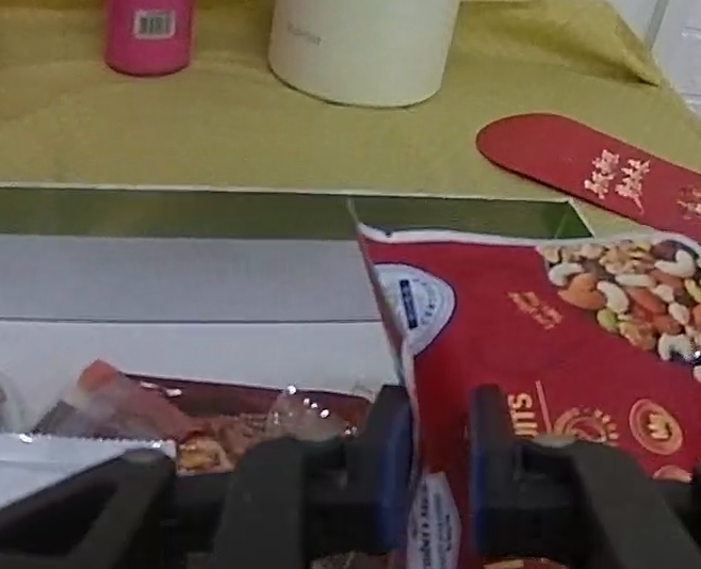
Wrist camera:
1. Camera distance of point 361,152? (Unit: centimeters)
49.3 centimeters
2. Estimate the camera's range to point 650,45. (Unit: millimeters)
703 millimeters
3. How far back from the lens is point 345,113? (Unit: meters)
0.529 meters
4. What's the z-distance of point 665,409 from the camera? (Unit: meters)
0.168 meters
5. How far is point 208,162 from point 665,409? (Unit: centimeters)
33.9 centimeters
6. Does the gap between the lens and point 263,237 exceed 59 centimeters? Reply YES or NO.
NO
